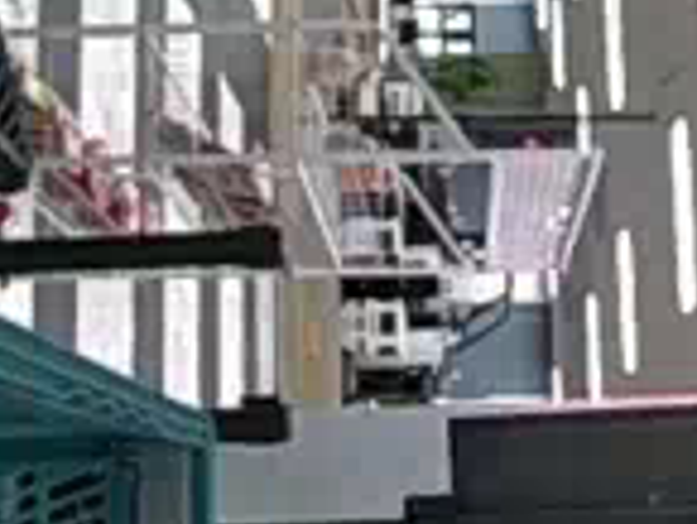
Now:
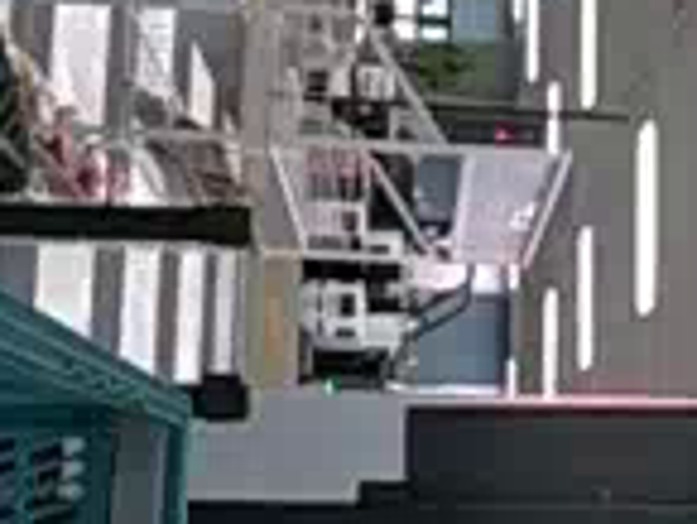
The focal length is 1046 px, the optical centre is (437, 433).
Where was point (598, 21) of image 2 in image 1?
[622, 23]
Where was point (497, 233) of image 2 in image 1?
[532, 239]
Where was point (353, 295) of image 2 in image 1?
[393, 313]
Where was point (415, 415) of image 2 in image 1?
[457, 427]
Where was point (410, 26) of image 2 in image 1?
[435, 42]
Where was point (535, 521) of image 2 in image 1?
out of view
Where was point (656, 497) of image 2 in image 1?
out of view
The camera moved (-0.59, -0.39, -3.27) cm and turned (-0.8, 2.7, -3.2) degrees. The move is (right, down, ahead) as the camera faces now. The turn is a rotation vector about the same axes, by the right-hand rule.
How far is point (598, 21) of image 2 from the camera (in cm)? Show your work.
In image 1: (622, 23)
Lens distortion: small
With the camera's turn undone = (622, 23) rotated by (0.8, -2.7, 3.2) degrees = (595, 19)
Shift in x = 595 - 598 = -3 px, too small to triangulate
Depth ≈ 603.7 cm
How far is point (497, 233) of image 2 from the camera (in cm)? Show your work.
In image 1: (532, 239)
Lens distortion: small
With the camera's turn undone = (532, 239) rotated by (0.8, -2.7, 3.2) degrees = (494, 229)
Shift in y = 229 - 233 = -4 px, too small to triangulate
Depth ≈ 227.1 cm
